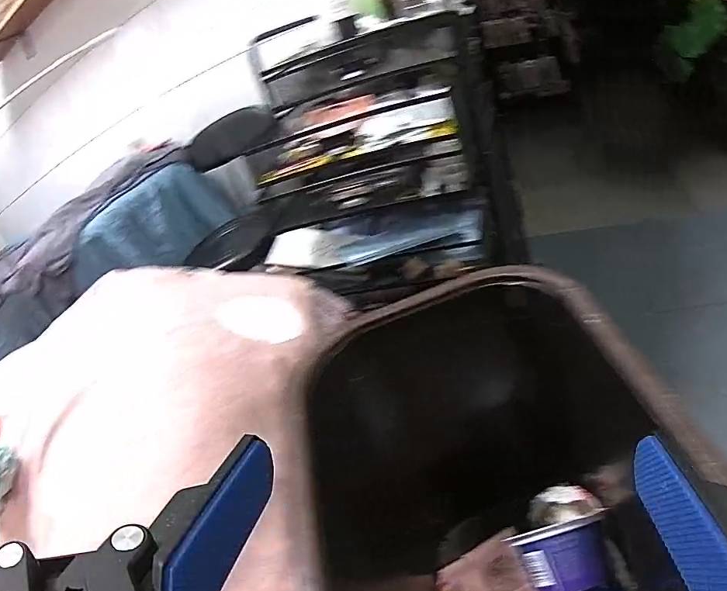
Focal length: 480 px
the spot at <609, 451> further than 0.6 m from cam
no
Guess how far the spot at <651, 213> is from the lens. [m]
1.433 m
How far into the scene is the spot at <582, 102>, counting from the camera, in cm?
263.0 cm
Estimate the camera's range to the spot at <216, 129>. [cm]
128.4 cm
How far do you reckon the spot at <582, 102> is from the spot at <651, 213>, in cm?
156.8 cm
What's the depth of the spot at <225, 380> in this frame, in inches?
11.7 in
